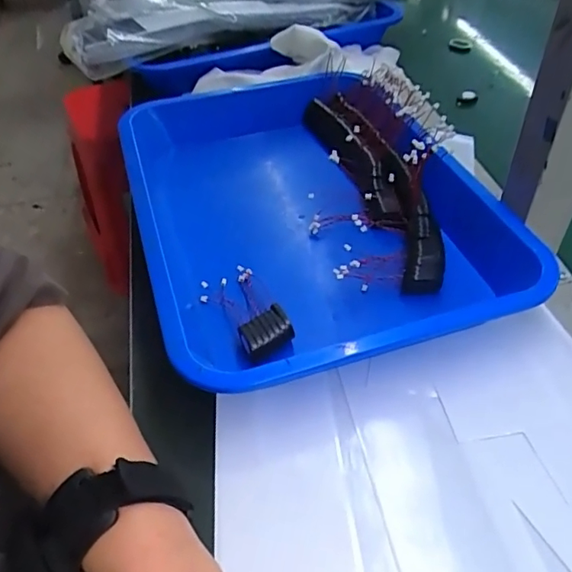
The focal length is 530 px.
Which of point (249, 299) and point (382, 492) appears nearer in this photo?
point (382, 492)

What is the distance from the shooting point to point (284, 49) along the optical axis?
2.027 feet

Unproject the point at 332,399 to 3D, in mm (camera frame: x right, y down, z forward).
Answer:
(31, 74, 344)

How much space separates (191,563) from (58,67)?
228.6 cm

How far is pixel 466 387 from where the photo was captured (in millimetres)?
344

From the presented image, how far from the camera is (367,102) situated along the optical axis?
1.781ft

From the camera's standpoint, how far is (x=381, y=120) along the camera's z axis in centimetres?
50.9

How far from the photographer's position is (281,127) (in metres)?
0.581

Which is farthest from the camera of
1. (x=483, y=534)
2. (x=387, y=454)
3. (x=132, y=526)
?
(x=387, y=454)

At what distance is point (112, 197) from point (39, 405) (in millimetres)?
1002

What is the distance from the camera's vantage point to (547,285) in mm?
345

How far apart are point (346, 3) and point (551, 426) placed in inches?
23.71

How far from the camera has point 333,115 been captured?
21.51 inches

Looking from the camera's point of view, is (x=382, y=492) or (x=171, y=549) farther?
(x=382, y=492)

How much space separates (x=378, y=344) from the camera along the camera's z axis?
14.24 inches

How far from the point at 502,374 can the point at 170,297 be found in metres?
0.225

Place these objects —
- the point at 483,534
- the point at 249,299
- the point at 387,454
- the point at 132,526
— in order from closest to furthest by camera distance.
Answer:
the point at 132,526 → the point at 483,534 → the point at 387,454 → the point at 249,299

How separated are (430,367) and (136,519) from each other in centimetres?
20.8

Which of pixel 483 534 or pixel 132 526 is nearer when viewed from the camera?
pixel 132 526

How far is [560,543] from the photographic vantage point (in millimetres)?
275

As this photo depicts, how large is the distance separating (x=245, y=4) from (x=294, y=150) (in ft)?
0.712

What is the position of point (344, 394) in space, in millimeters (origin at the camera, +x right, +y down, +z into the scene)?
(38, 71, 347)

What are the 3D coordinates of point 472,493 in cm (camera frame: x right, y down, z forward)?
(10.6, 11.7, 29.7)
